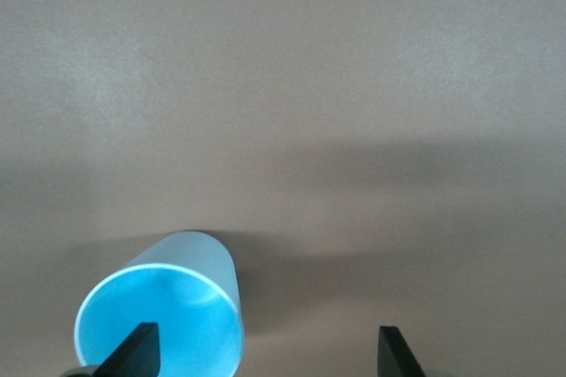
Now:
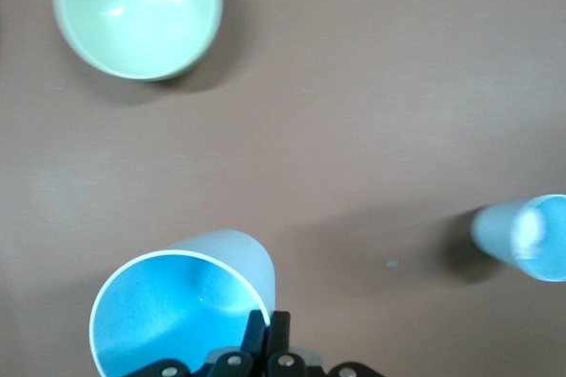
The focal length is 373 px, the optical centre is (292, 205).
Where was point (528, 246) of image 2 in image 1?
out of view
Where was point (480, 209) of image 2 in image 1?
out of view
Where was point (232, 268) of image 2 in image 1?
moved
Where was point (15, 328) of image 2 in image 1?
[91, 202]
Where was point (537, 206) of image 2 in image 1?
out of view
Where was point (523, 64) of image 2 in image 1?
out of view
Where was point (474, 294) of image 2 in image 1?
out of view
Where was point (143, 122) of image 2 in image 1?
out of view
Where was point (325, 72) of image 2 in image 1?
out of view
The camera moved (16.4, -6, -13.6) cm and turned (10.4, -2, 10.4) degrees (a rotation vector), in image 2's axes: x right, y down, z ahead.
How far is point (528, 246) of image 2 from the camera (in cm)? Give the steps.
Same point in image 1: out of view, so can't triangulate
Estimated depth: about 38.2 cm
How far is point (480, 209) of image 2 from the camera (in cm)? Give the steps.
Same point in image 1: out of view, so can't triangulate
Estimated depth: about 40.0 cm
